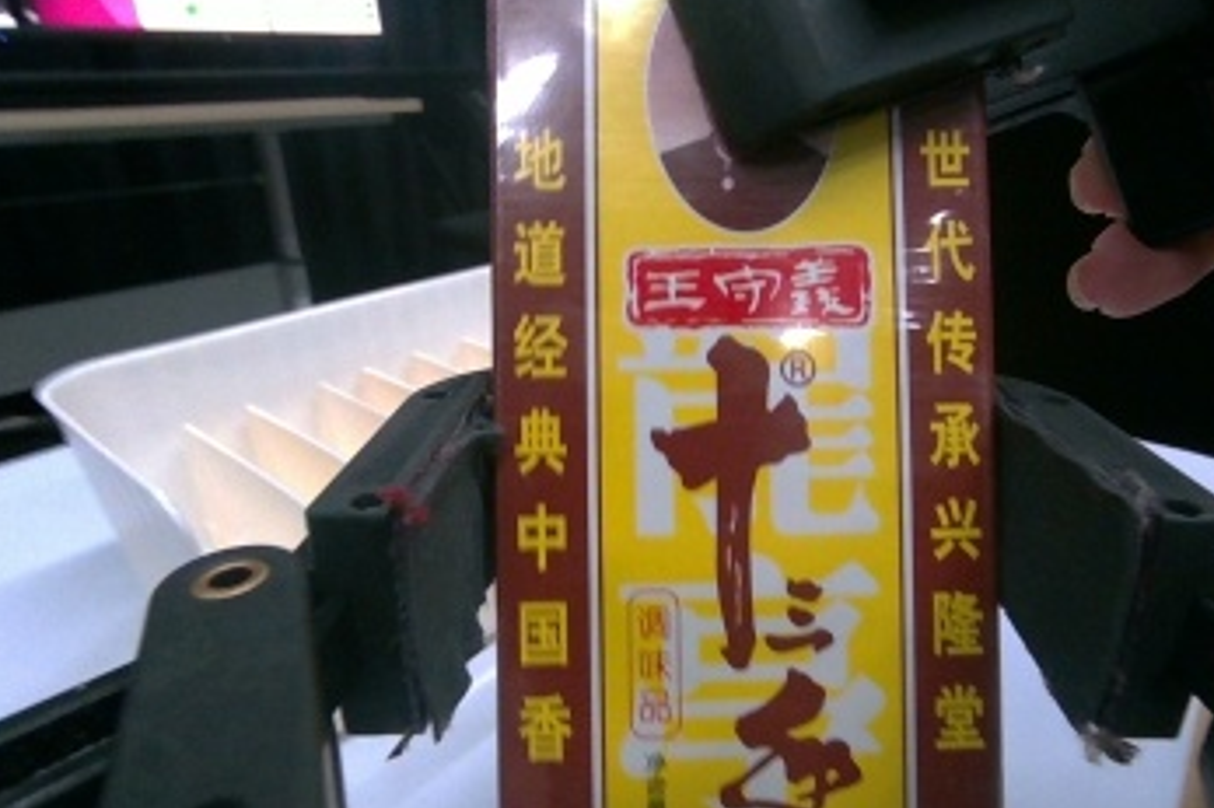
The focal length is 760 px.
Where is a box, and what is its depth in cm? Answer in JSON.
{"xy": [743, 337], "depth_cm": 8.3}
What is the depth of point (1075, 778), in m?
0.223
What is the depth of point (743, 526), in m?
0.083
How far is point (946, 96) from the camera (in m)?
0.083
